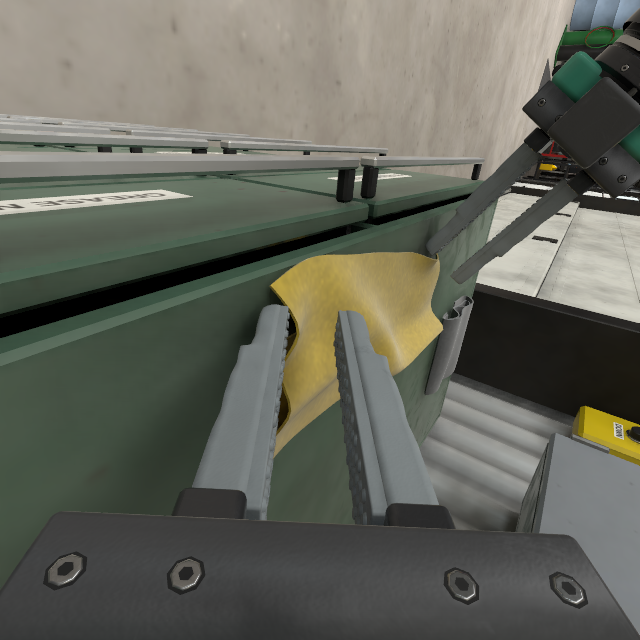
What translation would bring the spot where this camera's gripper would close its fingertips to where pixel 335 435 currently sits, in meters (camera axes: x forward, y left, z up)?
(0.118, -0.015, -0.083)

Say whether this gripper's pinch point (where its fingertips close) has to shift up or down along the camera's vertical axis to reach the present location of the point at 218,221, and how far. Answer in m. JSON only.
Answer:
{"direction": "up", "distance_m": 0.047}

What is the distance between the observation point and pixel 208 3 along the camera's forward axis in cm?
109.1

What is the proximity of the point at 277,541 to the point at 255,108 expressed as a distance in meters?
1.52

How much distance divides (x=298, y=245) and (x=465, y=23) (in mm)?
3243

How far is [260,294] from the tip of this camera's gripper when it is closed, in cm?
2.6

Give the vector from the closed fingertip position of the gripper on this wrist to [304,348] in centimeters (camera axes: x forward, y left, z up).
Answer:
(2.6, 0.4, -1.2)

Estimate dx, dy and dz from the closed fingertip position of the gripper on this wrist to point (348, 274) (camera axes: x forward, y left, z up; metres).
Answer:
(0.043, -0.019, 0.027)

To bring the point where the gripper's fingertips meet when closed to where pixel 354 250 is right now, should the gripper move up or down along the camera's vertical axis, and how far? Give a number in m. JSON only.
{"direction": "up", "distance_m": 0.042}

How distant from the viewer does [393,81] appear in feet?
6.82

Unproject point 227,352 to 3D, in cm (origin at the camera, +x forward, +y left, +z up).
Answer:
(15.6, 3.7, -1.3)

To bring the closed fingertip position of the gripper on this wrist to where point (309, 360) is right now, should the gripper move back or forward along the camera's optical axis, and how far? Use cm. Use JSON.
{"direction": "forward", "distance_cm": 2.8}

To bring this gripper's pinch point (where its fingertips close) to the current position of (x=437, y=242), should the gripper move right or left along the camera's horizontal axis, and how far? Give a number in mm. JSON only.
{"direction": "right", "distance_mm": 98}

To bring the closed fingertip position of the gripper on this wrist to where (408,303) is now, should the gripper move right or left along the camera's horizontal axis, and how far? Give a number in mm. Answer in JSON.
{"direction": "right", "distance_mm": 77}

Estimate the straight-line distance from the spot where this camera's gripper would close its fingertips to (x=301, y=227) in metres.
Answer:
0.06

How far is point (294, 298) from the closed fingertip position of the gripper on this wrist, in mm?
14

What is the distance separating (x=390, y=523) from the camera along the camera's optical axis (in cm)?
7.2

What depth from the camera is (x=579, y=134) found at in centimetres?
21.9

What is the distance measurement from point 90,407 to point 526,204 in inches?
116.12

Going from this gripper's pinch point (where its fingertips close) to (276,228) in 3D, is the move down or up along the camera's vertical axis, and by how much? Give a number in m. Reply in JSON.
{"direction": "up", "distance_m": 0.046}
